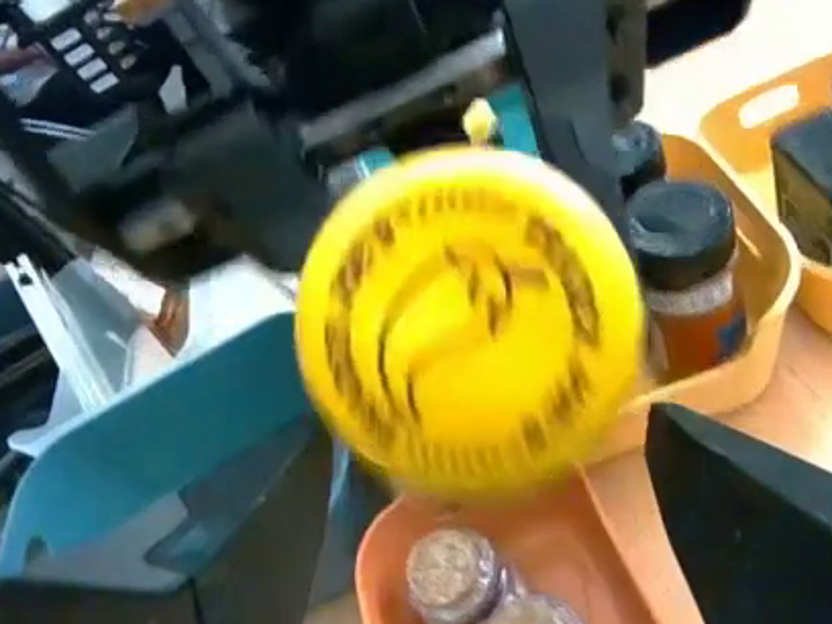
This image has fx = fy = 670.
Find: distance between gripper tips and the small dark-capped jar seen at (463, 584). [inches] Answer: It's 7.0 in.
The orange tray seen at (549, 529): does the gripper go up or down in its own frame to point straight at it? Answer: For pointing at the orange tray seen at (549, 529), the required vertical shift in the gripper frame is down.
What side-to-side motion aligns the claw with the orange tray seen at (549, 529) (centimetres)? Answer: 4.3 cm right or so.
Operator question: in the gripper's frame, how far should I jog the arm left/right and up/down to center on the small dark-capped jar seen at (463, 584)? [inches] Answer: Move the gripper 0.1 in right and 5.3 in down.
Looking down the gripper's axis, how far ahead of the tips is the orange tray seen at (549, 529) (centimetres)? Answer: About 16.3 cm along the axis.
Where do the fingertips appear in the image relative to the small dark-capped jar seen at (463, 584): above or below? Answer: In the image, the fingertips are above the small dark-capped jar seen at (463, 584).
